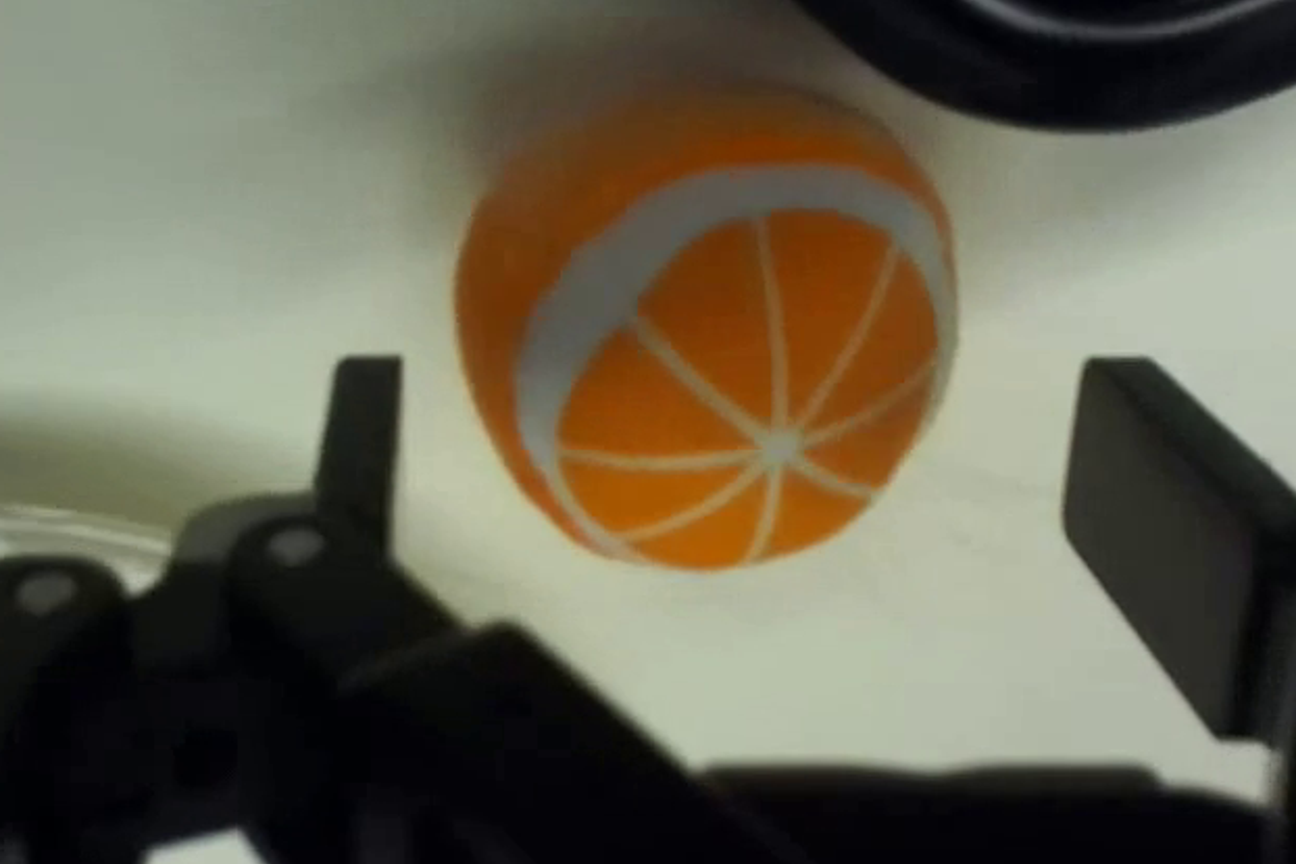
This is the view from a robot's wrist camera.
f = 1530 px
Please work out how wide the orange fruit is. (Unit: inches) Tell me briefly.
=> The orange fruit: about 2.2 inches.
Tell me how far into the scene the orange fruit sits, measured from the camera. (Unit: inches) Tell me briefly.
=> Roughly 6.2 inches.
